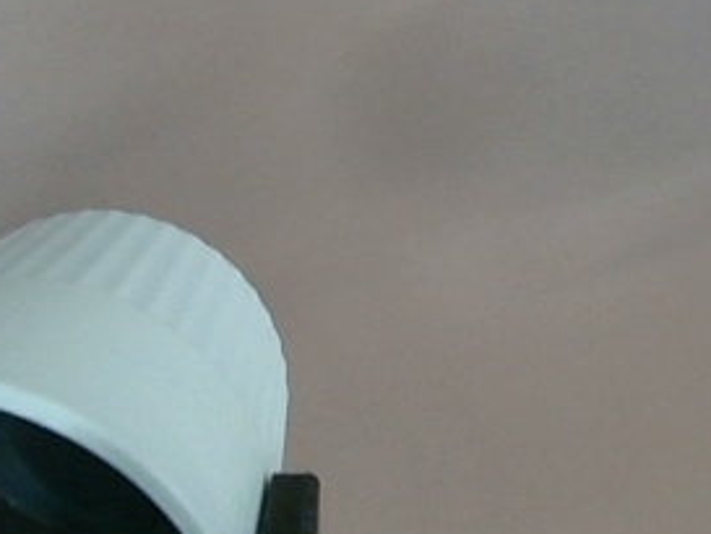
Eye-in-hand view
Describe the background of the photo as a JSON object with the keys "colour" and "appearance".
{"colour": "greyish beige", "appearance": "plain and blurry, with soft lighter and darker bands"}
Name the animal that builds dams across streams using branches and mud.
The beaver
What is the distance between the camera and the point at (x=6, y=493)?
Somewhere near 21.3 cm.
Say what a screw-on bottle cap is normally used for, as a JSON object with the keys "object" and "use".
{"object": "screw-on bottle cap", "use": "closing a bottle so that its contents don't spill"}
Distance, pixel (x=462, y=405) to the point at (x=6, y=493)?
Close to 20.0 cm.
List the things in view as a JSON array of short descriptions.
["white round object with a ribbed edge and a dark opening", "small black piece at the bottom edge", "plain greyish-beige surface"]
